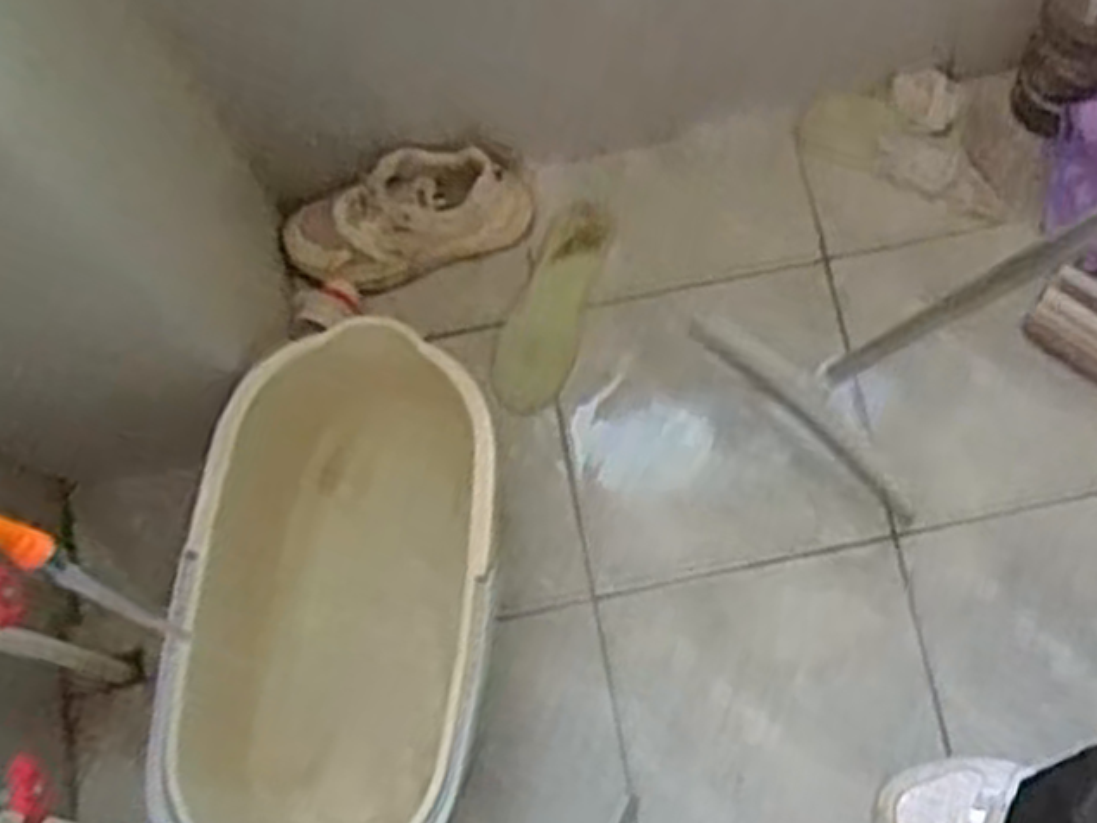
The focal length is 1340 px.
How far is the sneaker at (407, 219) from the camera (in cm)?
133.4
